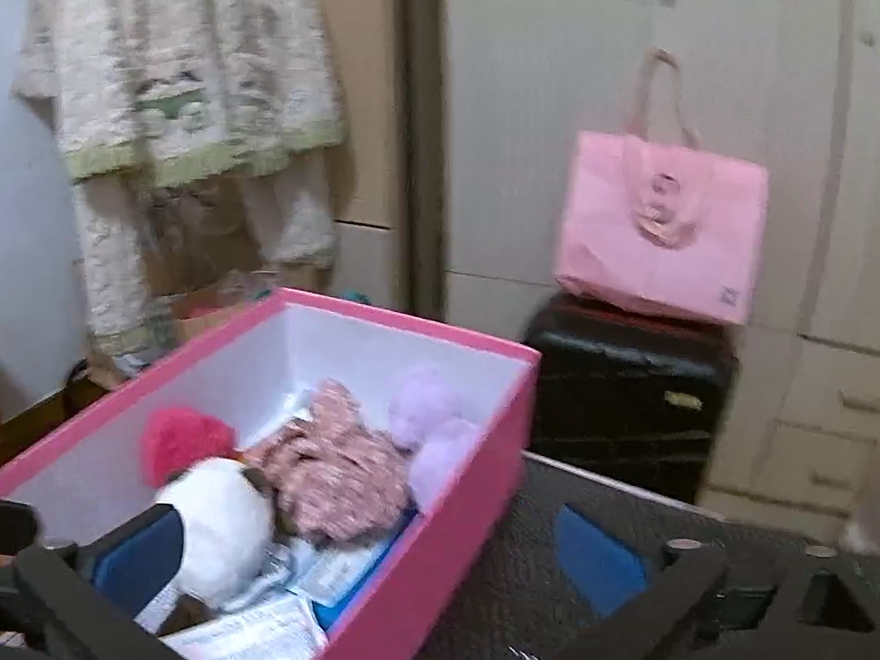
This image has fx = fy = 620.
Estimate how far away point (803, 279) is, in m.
0.89
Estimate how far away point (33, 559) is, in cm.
8.0
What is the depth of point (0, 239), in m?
1.35
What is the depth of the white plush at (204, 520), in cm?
35.9
